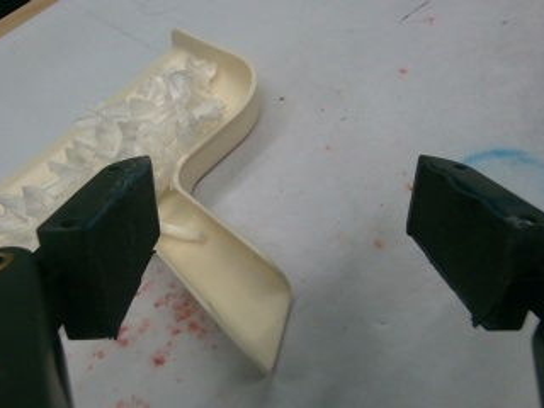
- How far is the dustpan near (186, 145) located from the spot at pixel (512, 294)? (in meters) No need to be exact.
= 0.13
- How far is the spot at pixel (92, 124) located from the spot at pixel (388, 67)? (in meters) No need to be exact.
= 0.15
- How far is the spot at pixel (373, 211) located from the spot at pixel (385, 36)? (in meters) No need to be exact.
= 0.11
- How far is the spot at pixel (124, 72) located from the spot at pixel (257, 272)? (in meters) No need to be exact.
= 0.18
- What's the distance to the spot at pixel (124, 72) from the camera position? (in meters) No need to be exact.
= 0.24
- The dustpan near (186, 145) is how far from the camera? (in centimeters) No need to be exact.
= 16
